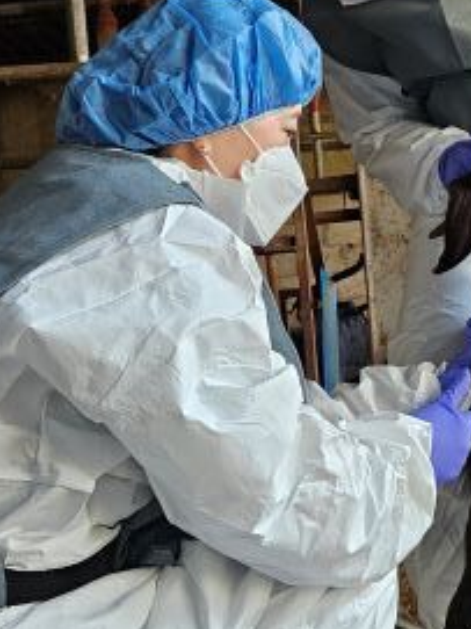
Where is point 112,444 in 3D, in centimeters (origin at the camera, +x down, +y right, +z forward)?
(19, -17, 169)

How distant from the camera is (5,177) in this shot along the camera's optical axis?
16058mm

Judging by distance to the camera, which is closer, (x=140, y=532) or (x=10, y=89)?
(x=140, y=532)

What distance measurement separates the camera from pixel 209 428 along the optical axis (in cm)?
151

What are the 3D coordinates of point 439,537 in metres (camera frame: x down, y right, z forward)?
(0.52, 0.48, 2.67)

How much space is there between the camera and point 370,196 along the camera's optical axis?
14.0 ft

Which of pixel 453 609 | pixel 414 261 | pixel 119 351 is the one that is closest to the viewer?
pixel 119 351

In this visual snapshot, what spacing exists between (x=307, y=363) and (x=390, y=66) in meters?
1.55

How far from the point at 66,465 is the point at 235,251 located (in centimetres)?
39

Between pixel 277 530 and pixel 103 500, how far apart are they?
306 millimetres

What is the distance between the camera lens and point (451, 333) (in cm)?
268

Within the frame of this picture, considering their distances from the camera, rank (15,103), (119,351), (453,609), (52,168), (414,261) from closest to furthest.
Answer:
(119,351) → (52,168) → (453,609) → (414,261) → (15,103)

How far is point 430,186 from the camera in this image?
269cm

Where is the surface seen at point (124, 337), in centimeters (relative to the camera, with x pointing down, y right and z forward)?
(3, -14, 152)

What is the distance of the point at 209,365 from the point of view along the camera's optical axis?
155cm

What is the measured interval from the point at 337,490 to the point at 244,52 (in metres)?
0.72

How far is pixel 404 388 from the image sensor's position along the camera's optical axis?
2.17m

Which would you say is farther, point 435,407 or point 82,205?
point 435,407

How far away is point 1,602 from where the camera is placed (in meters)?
1.66

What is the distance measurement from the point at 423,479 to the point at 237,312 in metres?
0.42

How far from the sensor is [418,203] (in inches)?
109

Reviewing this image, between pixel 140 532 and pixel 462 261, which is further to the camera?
pixel 462 261

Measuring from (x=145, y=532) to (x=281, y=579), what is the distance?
25cm
